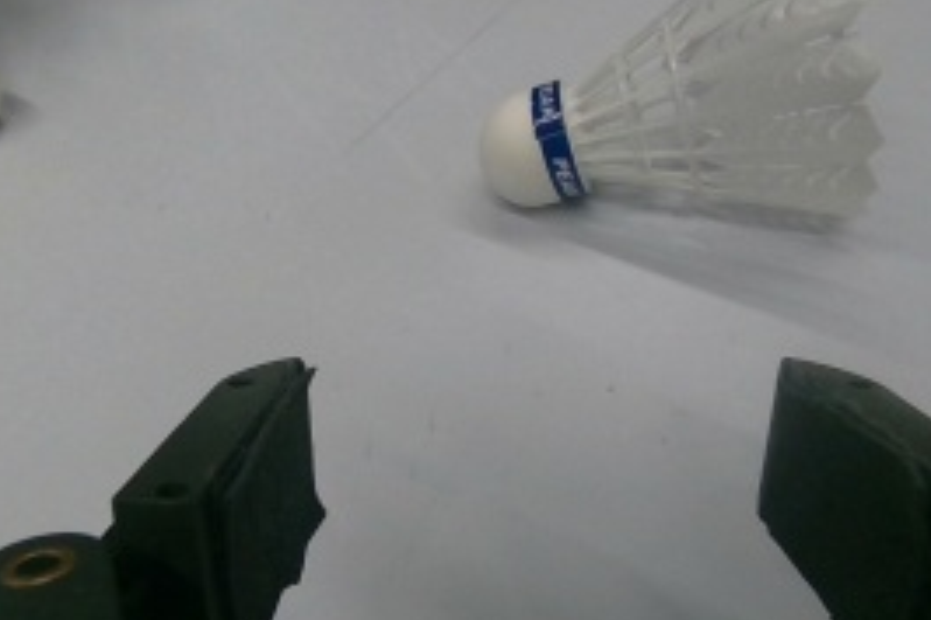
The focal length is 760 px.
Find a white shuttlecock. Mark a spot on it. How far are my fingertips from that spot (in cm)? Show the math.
Where the fingertips would meet: at (538, 436), depth ≈ 11.2 cm
White shuttlecock: at (719, 117), depth ≈ 14.7 cm
Ahead = object depth - fingertip depth = 14.7 - 11.2 = 3.5 cm
Right of the fingertips ≈ 3.8 cm
Down from the fingertips ≈ -6.0 cm
Distance = √(ahead² + right² + down²) = √(3.5² + 3.8² + (-6.0)²) = 7.9 cm
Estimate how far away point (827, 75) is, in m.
0.13
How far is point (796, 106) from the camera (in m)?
0.14
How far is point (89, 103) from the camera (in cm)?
23.9
